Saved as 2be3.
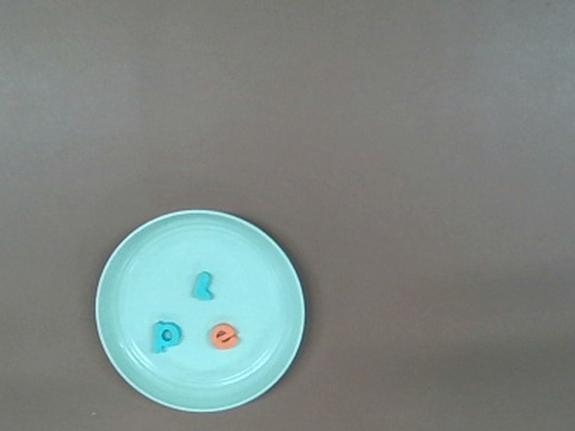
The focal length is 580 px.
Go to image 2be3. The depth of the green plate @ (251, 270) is 55.8 cm.
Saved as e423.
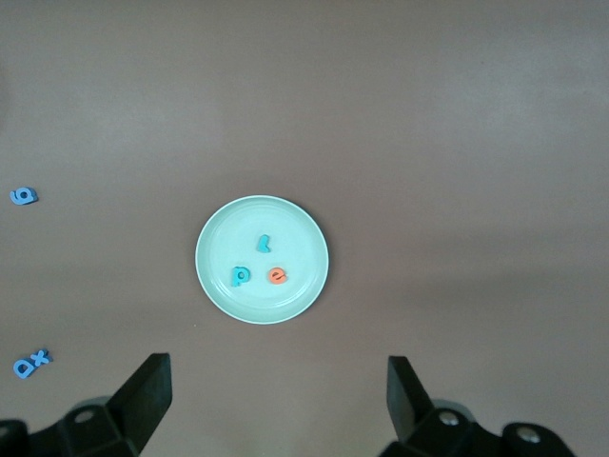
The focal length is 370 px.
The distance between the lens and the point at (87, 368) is 61.5 cm.
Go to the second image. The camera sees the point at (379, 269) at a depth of 57.5 cm.
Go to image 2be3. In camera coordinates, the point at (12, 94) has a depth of 54.3 cm.
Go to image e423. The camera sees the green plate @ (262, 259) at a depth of 57.0 cm.
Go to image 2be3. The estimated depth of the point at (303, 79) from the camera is 54.6 cm.
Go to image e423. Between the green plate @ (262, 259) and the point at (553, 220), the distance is 44.9 cm.
